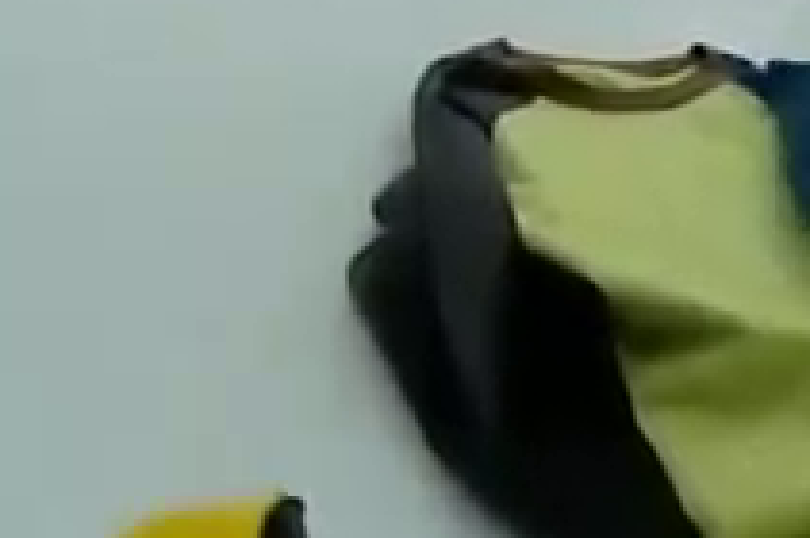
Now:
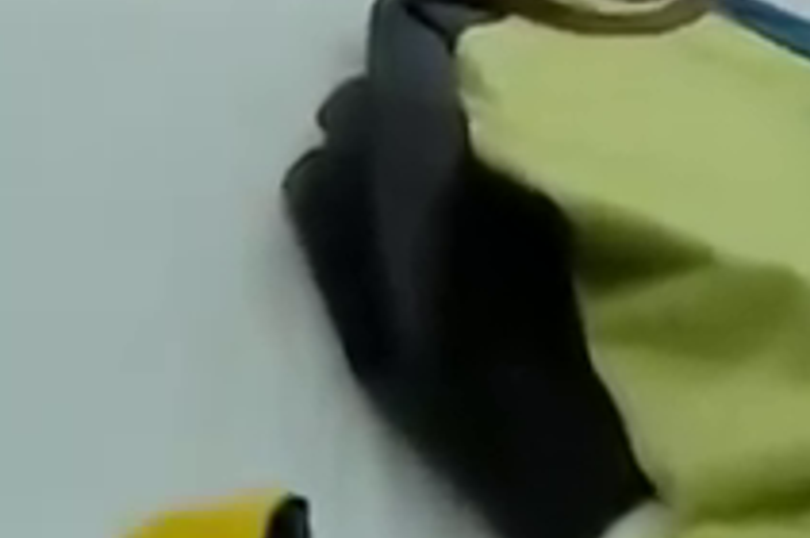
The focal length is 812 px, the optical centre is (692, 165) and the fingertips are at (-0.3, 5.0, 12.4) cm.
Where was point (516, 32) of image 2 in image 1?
[545, 115]
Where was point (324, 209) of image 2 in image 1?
[389, 297]
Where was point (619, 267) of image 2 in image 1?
[658, 338]
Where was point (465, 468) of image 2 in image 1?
[532, 520]
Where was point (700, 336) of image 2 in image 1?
[733, 396]
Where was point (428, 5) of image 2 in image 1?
[462, 93]
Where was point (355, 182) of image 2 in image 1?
[417, 272]
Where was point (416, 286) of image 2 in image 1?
[479, 363]
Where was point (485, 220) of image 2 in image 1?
[535, 302]
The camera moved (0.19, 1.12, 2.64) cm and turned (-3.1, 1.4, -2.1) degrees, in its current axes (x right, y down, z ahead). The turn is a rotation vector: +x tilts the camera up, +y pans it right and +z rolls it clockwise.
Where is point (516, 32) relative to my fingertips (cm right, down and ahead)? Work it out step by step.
In image 1: (545, 115)
Lens distortion: small
Corrected for the turn = (545, 115) rotated by (3.1, -1.4, 2.1) degrees = (526, 65)
Shift in y = 65 - 32 = 33 px
Pixels from centre = 65 - 165 = -100 px
Depth = (focal length * move down - pixels from centre * move ahead) / shift = (812 * 1.12 - (-100) * 2.64) / 33 = (909.44 - (-264)) / 33 = 1173.44 / 33 = 35.6 cm
Right of the camera ~ -7.9 cm
Down from the camera ~ -6.0 cm
From the fingertips = (right, down, depth) - fingertips = (-7.9, -6.0, 35.6) - (-0.3, 5.0, 12.4) = (-7.6, -11.0, 23.2) cm
Would the fingertips close on that exact spot? no
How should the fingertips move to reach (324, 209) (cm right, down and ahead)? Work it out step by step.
In image 1: (389, 297)
Lens distortion: too large to triangulate
Depth by eye ~ 21.8 cm
Right of the camera ~ -10.7 cm
Down from the camera ~ 1.3 cm
From the fingertips = (right, down, depth) - fingertips = (-10.7, 1.3, 21.8) - (-0.3, 5.0, 12.4) = (-10.4, -3.7, 9.4) cm
Would the fingertips close on that exact spot? no
